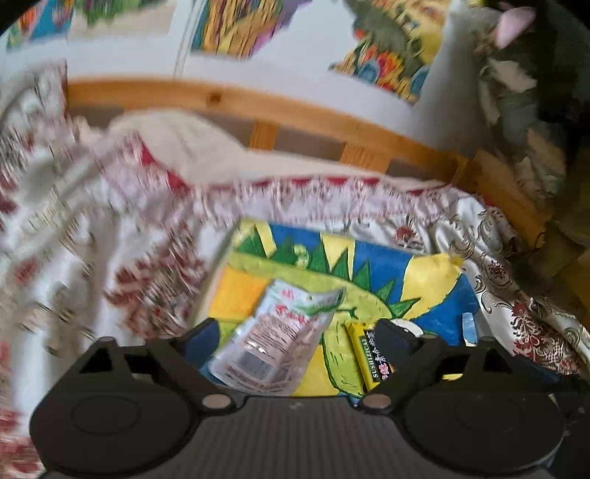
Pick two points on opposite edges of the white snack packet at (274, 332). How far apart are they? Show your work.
Real size ≈ 7.6 cm
Opposite edges: (248, 319), (314, 352)
Size in pixels = √((314 - 248)² + (352 - 319)²) = 74 px
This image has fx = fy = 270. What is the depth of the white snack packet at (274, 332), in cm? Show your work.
Distance = focal length × real size / size in pixels = 270 × 7.6 / 74 = 27.7 cm
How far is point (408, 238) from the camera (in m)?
0.46
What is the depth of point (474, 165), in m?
0.59
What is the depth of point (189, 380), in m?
0.07
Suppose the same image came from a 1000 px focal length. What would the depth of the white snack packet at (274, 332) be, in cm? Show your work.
Distance = focal length × real size / size in pixels = 1000 × 7.6 / 74 = 102.7 cm
